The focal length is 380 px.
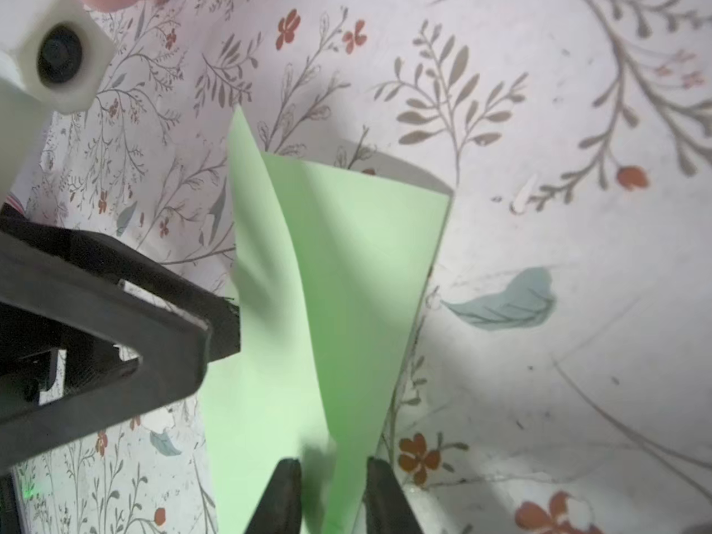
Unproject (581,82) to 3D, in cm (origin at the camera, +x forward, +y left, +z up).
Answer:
(9.8, -5.6, 4.4)

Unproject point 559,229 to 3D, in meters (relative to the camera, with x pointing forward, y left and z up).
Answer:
(0.096, -0.050, 0.009)

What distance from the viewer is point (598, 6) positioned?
0.098m

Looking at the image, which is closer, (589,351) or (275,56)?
(589,351)

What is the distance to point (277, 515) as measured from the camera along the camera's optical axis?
72 mm

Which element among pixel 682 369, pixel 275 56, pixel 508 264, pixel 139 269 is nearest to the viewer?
pixel 682 369

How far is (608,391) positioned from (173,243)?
0.204 metres

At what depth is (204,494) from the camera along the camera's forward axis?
16.2cm

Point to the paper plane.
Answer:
[352,289]

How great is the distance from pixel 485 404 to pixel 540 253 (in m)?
0.039

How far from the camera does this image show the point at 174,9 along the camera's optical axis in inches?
9.88

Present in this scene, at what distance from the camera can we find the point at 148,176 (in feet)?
0.786

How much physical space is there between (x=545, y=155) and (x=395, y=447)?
87 millimetres

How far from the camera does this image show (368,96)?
138mm

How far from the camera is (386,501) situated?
7.7cm

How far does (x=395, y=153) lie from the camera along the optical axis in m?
0.128

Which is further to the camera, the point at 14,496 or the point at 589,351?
the point at 14,496
